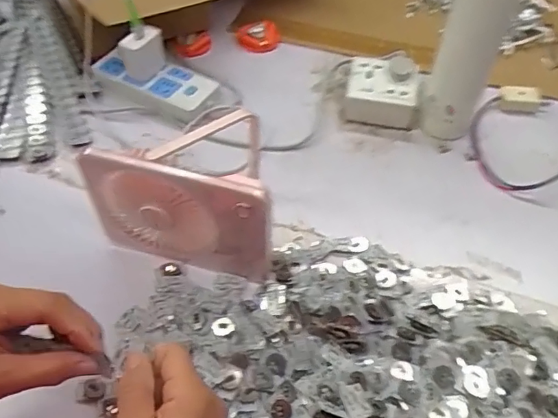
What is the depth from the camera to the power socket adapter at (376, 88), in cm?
67.1
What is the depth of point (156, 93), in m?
0.67
